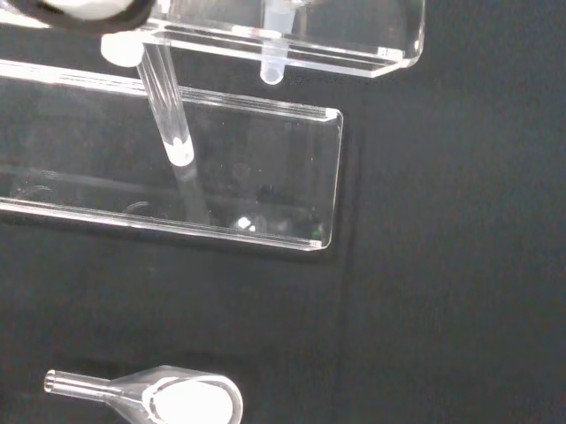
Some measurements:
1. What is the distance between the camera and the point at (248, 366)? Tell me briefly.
Around 12.0 in.
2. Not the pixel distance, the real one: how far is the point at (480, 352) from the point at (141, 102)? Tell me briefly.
About 10.1 in, straight-line.
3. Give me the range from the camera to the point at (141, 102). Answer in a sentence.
I'd say 13.7 in.
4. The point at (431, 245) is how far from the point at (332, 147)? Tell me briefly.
Close to 3.4 in.
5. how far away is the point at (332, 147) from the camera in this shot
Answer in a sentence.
It's roughly 13.7 in from the lens.
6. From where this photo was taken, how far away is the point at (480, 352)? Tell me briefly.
Somewhere near 12.4 in.
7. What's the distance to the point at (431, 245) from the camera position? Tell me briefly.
Close to 13.2 in.
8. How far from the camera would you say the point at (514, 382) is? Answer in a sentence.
The camera is 12.3 in from the point at (514, 382).
